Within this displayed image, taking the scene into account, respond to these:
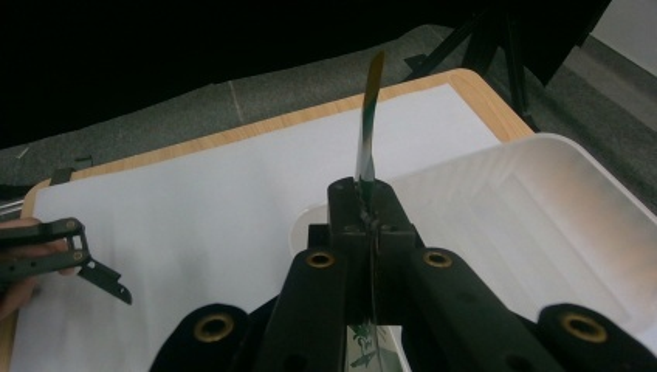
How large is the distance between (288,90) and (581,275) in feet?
3.932

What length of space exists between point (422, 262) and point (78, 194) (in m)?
0.403

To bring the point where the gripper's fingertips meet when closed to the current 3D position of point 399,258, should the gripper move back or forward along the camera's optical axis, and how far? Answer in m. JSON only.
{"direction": "back", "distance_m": 0.035}

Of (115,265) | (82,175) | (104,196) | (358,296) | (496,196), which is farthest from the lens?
(82,175)

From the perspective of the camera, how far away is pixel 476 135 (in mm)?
392

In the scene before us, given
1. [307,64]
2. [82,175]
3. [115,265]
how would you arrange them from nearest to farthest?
[115,265] < [82,175] < [307,64]

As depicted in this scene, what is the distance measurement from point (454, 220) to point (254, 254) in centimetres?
17.9

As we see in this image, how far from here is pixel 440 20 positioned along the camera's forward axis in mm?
1485

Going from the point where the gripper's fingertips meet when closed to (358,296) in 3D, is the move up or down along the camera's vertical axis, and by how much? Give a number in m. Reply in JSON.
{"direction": "down", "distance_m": 0.020}

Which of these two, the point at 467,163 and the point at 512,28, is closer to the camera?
the point at 467,163

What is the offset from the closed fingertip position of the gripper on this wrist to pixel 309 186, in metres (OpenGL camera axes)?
(-0.028, 0.005, -0.241)

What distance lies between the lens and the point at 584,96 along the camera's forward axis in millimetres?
1384

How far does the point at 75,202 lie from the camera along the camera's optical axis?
34.9 centimetres

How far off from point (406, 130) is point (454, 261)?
13.54 inches

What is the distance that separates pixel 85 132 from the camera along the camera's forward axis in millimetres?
1205

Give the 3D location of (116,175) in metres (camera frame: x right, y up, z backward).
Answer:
(-0.231, 0.011, -0.367)

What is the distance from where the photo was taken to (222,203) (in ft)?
1.127

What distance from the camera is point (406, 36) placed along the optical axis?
1530 mm

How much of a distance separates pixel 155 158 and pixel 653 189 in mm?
1503

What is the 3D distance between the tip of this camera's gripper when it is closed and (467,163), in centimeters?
18.0

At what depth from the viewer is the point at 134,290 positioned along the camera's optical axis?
29.6cm

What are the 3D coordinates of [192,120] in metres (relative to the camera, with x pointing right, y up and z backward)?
(-0.494, 0.240, -1.231)

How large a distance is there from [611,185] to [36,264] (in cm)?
39.2

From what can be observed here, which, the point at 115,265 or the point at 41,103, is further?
the point at 41,103

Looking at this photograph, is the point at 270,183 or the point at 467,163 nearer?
the point at 467,163

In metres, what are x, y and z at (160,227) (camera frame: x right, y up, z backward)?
(-0.165, -0.041, -0.330)

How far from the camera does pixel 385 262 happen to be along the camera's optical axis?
3.08 inches
